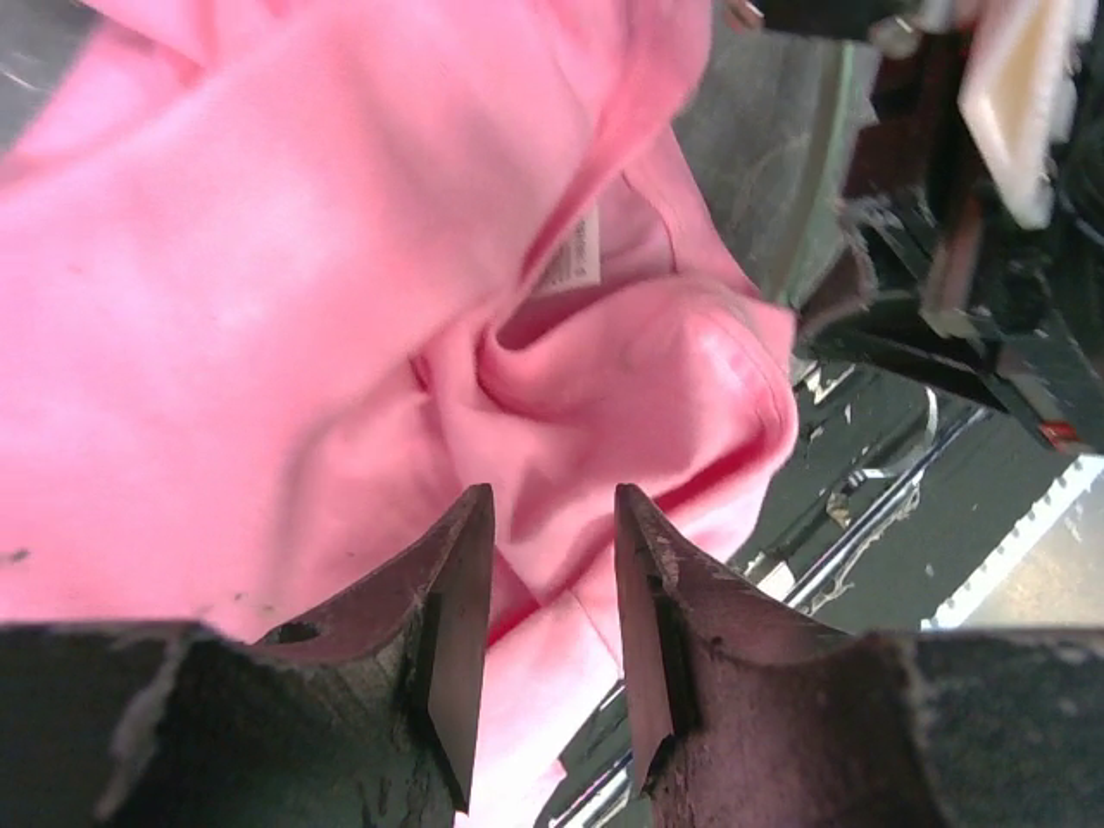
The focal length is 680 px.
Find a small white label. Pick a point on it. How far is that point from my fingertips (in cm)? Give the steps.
Where the fingertips would meet: at (551, 500), depth ≈ 14.9 cm
Small white label: at (577, 266), depth ≈ 20.5 cm
Forward = object depth − fingertip depth = 20.5 − 14.9 = 5.6 cm
Right of the fingertips ≈ 0.7 cm
Down from the fingertips ≈ -6.4 cm
Straight-line distance = √(forward² + right² + down²) = √(5.6² + 0.7² + (-6.4)²) = 8.5 cm
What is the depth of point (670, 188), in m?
0.23
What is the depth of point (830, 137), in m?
0.26
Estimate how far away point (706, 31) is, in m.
0.20
